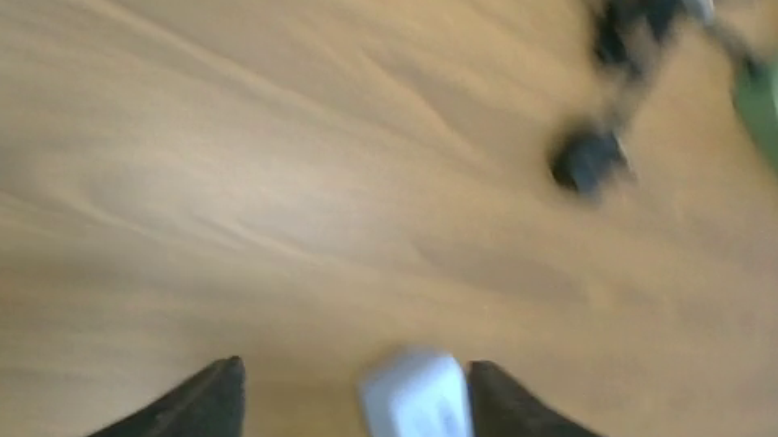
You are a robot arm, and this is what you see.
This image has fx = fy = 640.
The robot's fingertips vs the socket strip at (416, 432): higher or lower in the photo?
Higher
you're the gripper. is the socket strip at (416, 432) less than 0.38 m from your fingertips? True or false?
True
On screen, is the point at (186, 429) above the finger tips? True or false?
False
